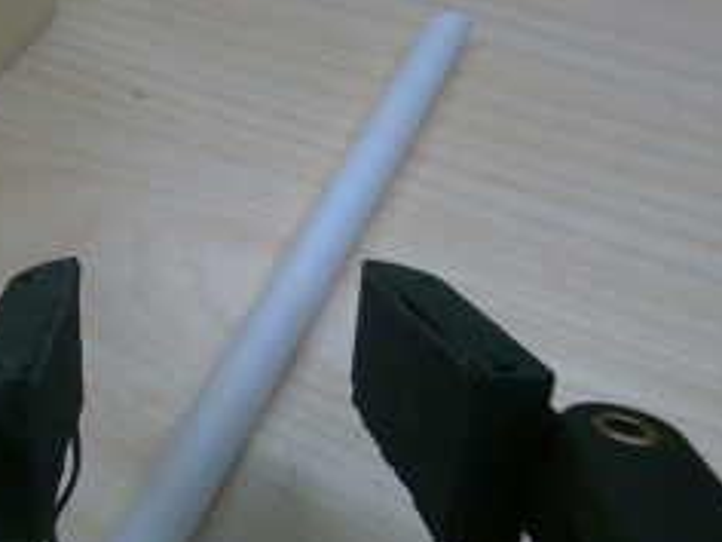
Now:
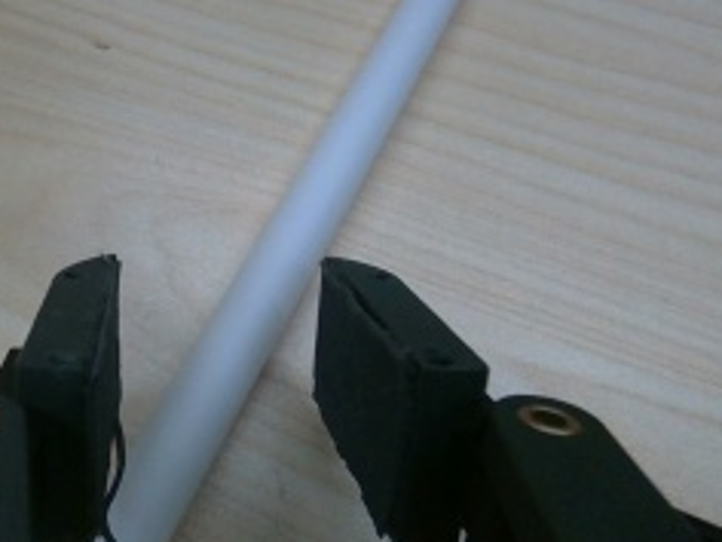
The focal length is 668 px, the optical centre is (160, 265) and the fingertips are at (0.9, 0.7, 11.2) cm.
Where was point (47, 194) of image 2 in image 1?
[94, 222]
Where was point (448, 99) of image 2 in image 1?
[442, 140]
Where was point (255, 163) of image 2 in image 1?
[274, 196]
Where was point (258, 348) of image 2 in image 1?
[279, 354]
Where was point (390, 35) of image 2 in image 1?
[395, 84]
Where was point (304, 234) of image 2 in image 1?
[320, 255]
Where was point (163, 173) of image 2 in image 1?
[194, 204]
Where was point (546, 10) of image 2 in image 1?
[532, 62]
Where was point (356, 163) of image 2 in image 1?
[360, 196]
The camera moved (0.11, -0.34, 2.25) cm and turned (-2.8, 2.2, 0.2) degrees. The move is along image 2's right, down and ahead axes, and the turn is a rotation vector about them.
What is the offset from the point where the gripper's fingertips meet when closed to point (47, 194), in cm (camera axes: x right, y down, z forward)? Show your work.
Same point in image 1: (94, 222)
Lens distortion: small
Without the rotation = (94, 222) rotated by (2.8, -2.2, -0.2) degrees = (67, 189)
Parallax in x = 67 − 47 = 20 px
Pixels from centre = 67 − 160 = -93 px
Depth = (focal length × move right − pixels from centre × move ahead) / parallax = (668 × 0.11 − (-93) × 2.25) / 20 = (73.48 − (-209.25)) / 20 = 282.73 / 20 = 14.1 cm
Right of the camera = (x − centre x) × depth / focal length = (47 − 160) × 14.1 / 668 = -2.4 cm
Down from the camera = (y − centre y) × depth / focal length = (194 − 265) × 14.1 / 668 = -1.5 cm
From the fingertips = (right, down, depth) − fingertips = (-2.4, -1.5, 14.1) − (0.9, 0.7, 11.2) = (-3.3, -2.2, 2.9) cm
Between the fingers? no
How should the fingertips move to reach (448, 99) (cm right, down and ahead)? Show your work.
Same point in image 1: (442, 140)
Lens distortion: small
Without the rotation = (442, 140) rotated by (2.8, -2.2, -0.2) degrees = (414, 107)
Parallax in x = 414 − 448 = -34 px
Pixels from centre = 414 − 160 = 254 px
Depth = (focal length × move right − pixels from centre × move ahead) / parallax = (668 × 0.11 − 254 × 2.25) / (-34) = (73.48 − 571.5) / (-34) = -498.02 / (-34) = 14.6 cm
Right of the camera = (x − centre x) × depth / focal length = (448 − 160) × 14.6 / 668 = 6.3 cm
Down from the camera = (y − centre y) × depth / focal length = (99 − 265) × 14.6 / 668 = -3.6 cm
From the fingertips = (right, down, depth) − fingertips = (6.3, -3.6, 14.6) − (0.9, 0.7, 11.2) = (5.4, -4.3, 3.4) cm
Between the fingers? no
